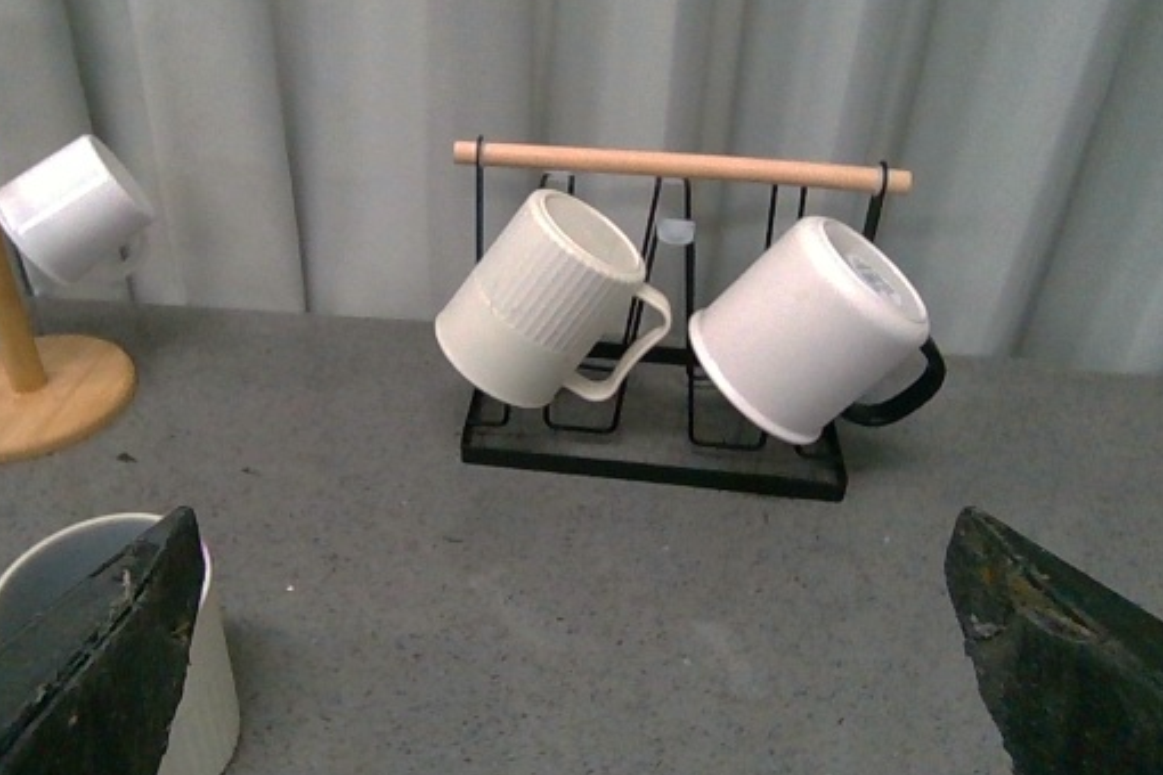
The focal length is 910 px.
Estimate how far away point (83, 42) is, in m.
0.620
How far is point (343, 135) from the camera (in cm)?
62.4
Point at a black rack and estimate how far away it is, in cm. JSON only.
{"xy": [667, 429], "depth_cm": 56.7}
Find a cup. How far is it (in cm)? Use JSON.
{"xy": [559, 276], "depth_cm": 45.6}
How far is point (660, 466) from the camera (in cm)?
52.4
